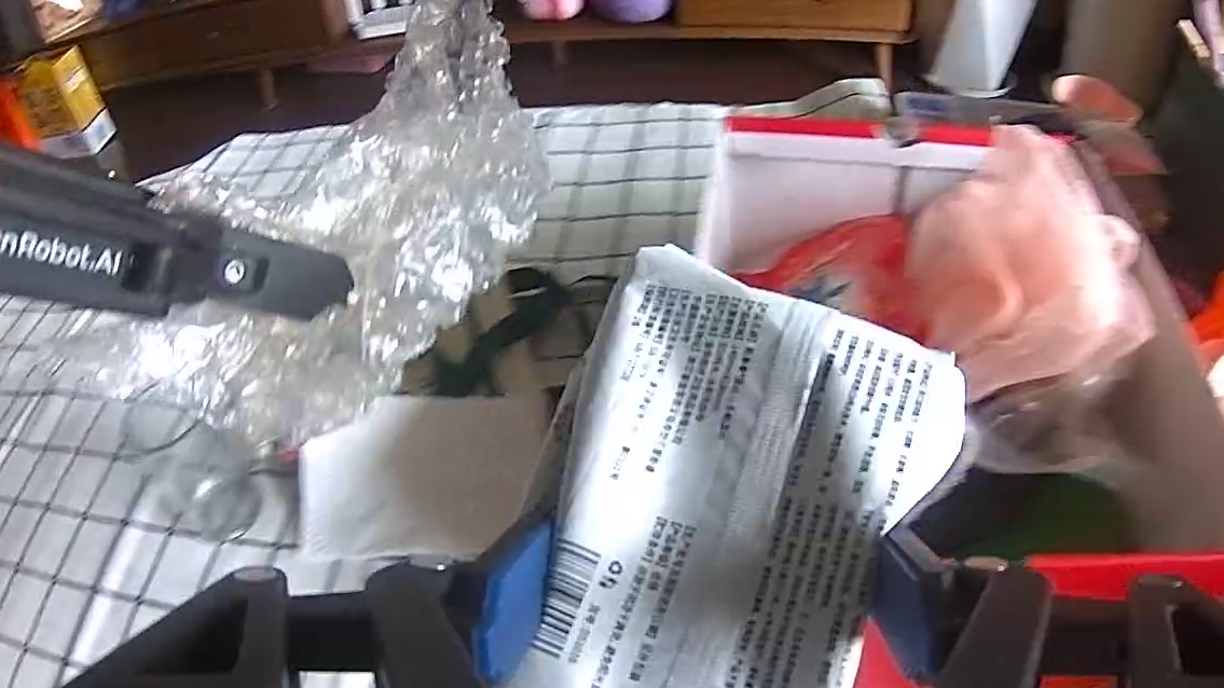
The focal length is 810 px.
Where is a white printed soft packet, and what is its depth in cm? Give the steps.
Position in the image: (752, 446)
Endpoints: (563, 477), (866, 593)
Size in the image = √((866 − 563)² + (593 − 477)²) = 324 px
Physical size ≈ 5.5 cm
Depth = focal length × physical size / size in the image = 810 × 5.5 / 324 = 13.8 cm
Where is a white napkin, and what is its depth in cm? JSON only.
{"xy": [406, 468], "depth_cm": 37.7}
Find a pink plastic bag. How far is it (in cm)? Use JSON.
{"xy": [1031, 252], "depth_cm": 31.4}
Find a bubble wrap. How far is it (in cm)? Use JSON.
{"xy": [428, 176], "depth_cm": 17.1}
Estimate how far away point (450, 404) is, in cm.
39.8
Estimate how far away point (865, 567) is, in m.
0.13
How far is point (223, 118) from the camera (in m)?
1.83
